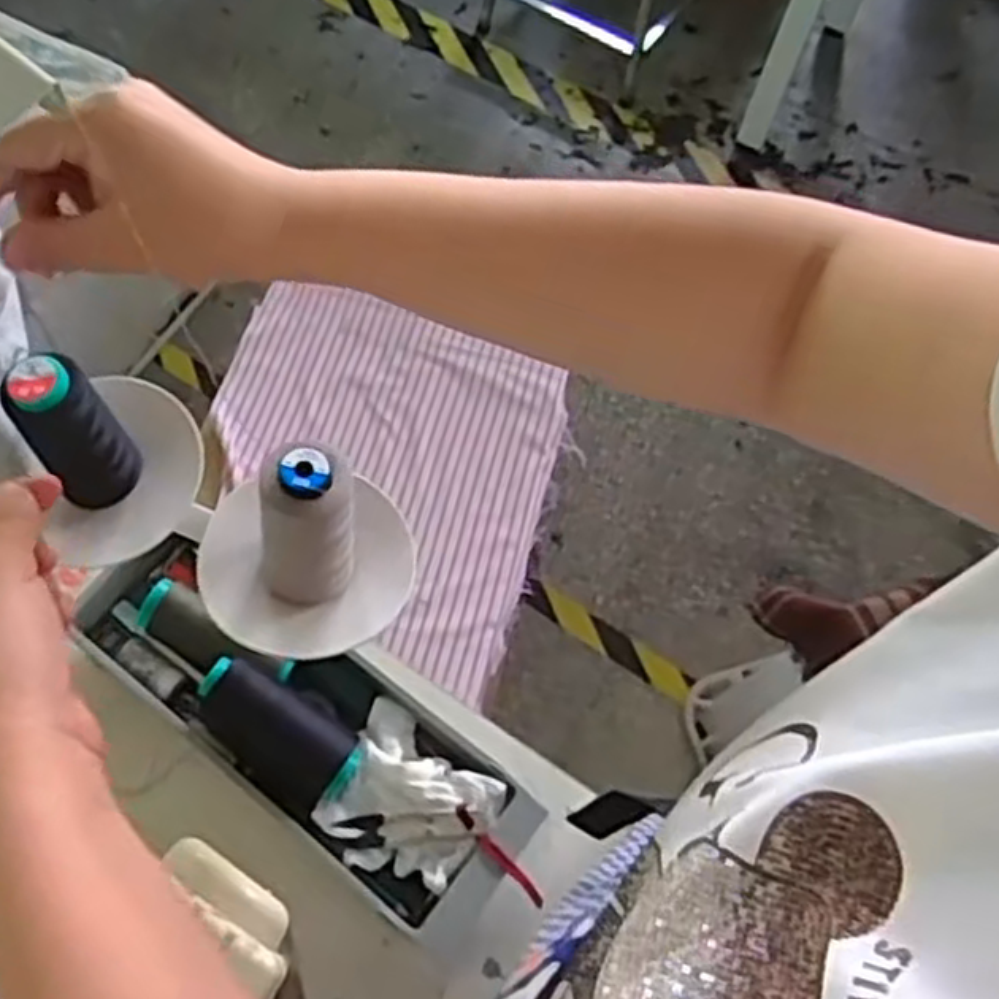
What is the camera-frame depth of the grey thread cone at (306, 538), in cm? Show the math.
Edges: (305, 447), (304, 609)
True span across the view: about 8.6 cm
Span in the image = sqrt((305 - 304)^2 + (609 - 447)^2) = 162 px
Focal length: about 1040 px
Depth = focal length * true span / span in the image = 1040 * 8.6 / 162 = 55.2 cm
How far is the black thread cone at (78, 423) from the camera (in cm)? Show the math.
Edges: (19, 359), (122, 502)
True span across the view: about 9.6 cm
Span in the image = sqrt((122 - 19)^2 + (502 - 359)^2) = 176 px
Depth = focal length * true span / span in the image = 1040 * 9.6 / 176 = 56.7 cm
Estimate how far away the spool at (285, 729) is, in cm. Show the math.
Edges: (202, 676), (338, 787)
True span across the view: about 11.8 cm
Span in the image = sqrt((338 - 202)^2 + (787 - 676)^2) = 176 px
Depth = focal length * true span / span in the image = 1040 * 11.8 / 176 = 69.7 cm
